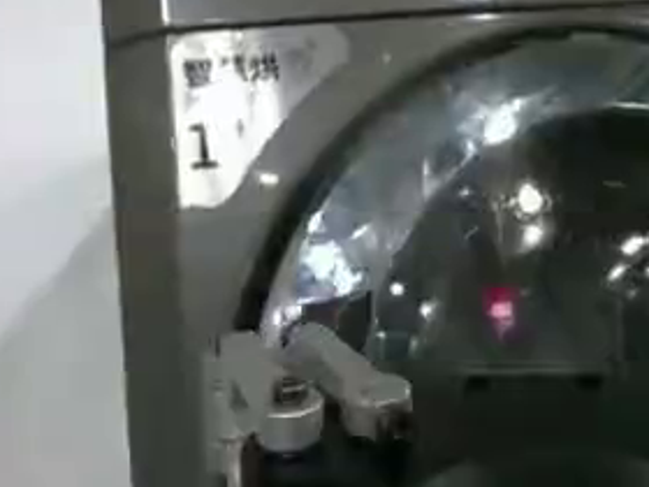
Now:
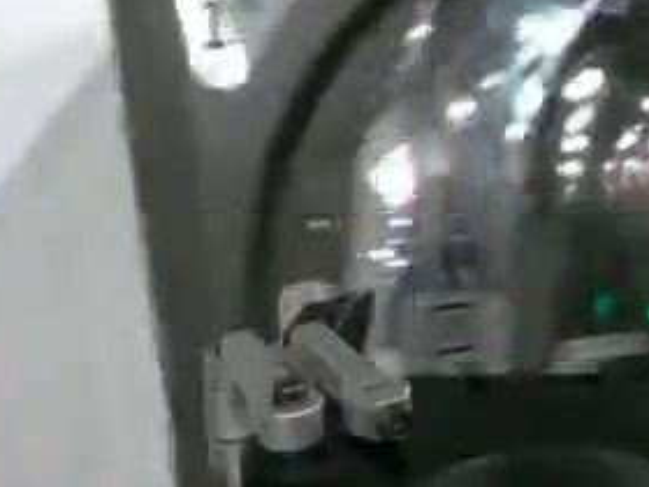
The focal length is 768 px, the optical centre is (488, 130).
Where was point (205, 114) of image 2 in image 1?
[189, 232]
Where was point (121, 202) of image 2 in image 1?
hidden
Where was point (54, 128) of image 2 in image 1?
[92, 241]
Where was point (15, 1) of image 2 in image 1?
[66, 120]
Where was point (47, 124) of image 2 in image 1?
[86, 237]
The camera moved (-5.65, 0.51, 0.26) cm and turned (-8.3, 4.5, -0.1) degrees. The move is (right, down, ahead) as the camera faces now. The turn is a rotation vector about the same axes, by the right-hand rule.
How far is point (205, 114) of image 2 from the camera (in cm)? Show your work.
Same point in image 1: (189, 232)
Lens distortion: small
Corrected for the turn = (189, 232) rotated by (8.3, -4.5, 0.1) degrees = (120, 121)
Parallax in x = 120 − 205 = -85 px
Pixels from centre = 120 − 488 = -368 px
Depth = (focal length × move right − pixels from centre × move ahead) / parallax = (768 × (-5.65) − (-368) × 0.26) / (-85) = (-4339.2 − (-95.68)) / (-85) = -4243.52 / (-85) = 49.9 cm
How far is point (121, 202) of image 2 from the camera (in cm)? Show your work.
Same point in image 1: hidden, so can't triangulate
Depth ≈ 114.7 cm
